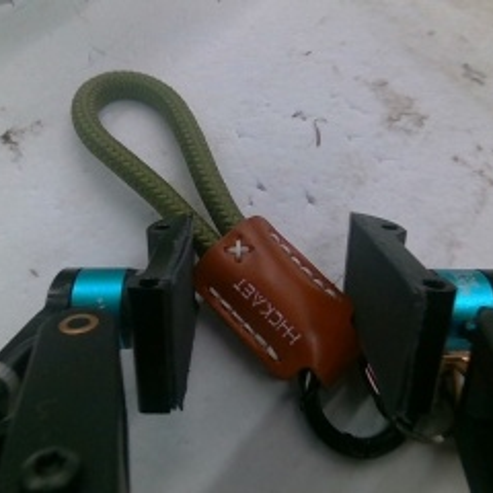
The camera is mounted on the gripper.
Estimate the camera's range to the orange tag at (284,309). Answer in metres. 0.090 metres.
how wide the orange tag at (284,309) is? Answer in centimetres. 2.2 centimetres.
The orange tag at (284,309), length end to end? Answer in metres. 0.037 metres.
